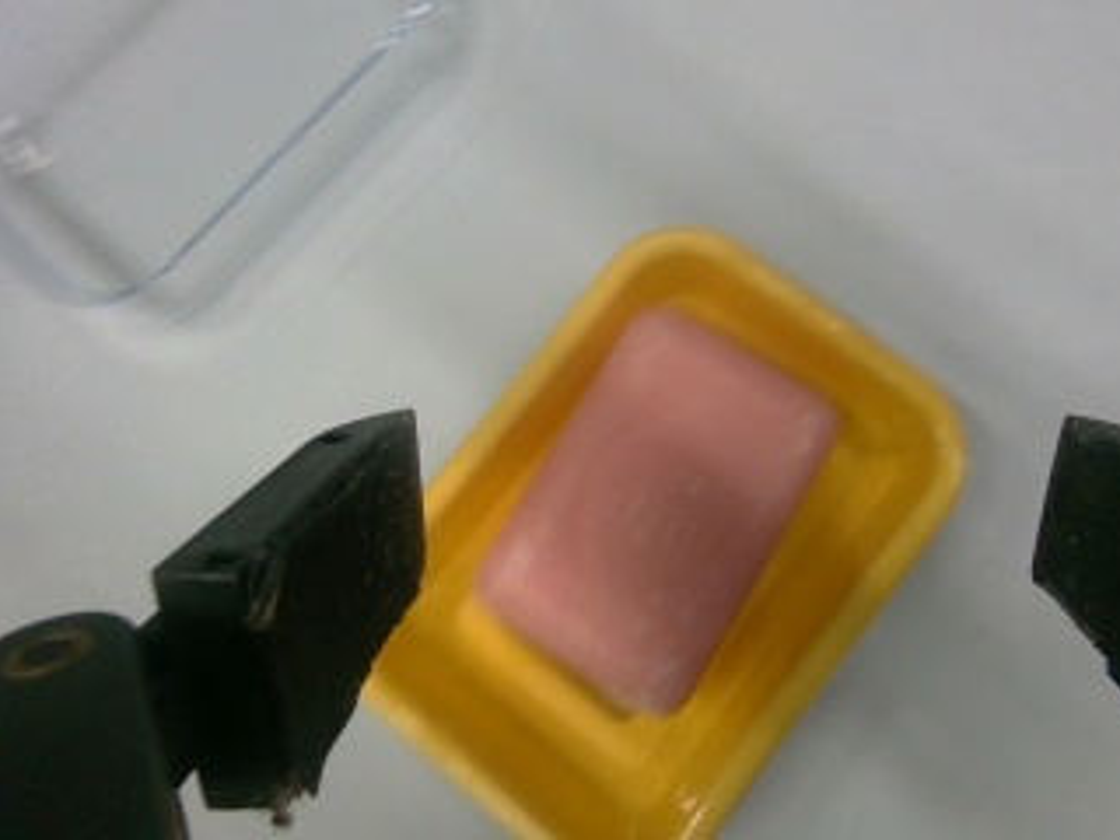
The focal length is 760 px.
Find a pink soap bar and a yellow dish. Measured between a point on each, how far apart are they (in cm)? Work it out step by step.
Pink soap bar: at (624, 561), depth ≈ 15.8 cm
Yellow dish: at (579, 768), depth ≈ 17.7 cm
Offset across the image ≈ 5.3 cm
Depth offset = 17.7 - 15.8 = 1.9 cm
Distance = √(offset across the image² + depth offset²) = √(5.3² + 1.9²) = 5.6 cm
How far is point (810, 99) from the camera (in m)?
0.217
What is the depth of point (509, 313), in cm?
21.1
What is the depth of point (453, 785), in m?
0.192
